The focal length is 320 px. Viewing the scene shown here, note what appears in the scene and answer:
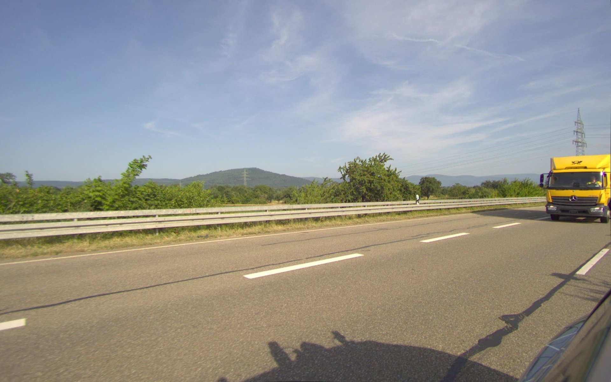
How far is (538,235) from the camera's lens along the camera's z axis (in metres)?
10.4

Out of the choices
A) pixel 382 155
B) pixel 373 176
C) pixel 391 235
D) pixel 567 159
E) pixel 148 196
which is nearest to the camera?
pixel 391 235

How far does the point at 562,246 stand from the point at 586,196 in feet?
31.2

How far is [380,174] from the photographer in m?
37.3

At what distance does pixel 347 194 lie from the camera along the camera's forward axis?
35.4m

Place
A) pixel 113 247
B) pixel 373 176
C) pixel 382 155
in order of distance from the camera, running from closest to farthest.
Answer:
pixel 113 247 < pixel 373 176 < pixel 382 155

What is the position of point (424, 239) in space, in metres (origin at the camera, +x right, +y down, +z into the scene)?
(3.67, 1.49, 9.44)

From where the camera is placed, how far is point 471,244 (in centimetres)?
858

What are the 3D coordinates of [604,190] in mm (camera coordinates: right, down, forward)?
(14114, 149, 14719)

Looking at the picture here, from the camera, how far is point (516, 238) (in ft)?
32.1

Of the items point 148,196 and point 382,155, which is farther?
point 382,155

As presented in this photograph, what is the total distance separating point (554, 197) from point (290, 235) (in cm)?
1466

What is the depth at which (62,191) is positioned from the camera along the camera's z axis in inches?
515

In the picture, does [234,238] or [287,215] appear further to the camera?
[287,215]

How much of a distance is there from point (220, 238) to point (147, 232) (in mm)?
2121

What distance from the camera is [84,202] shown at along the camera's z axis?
11756 millimetres

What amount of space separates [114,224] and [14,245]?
2.07 metres

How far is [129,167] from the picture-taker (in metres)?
12.2

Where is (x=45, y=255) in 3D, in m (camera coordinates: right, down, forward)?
(-5.61, 1.45, 6.94)

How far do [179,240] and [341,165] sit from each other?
30.9m

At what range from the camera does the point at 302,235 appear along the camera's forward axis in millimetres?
10134

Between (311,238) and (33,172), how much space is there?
1081 cm
